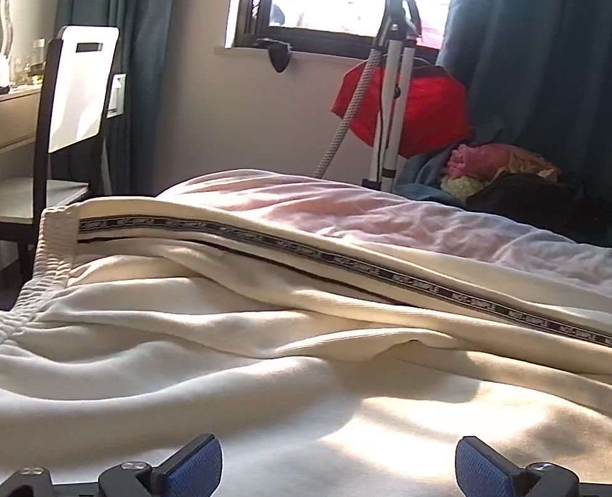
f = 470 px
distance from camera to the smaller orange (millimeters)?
I can't answer that: there isn't a smaller orange in the photo.

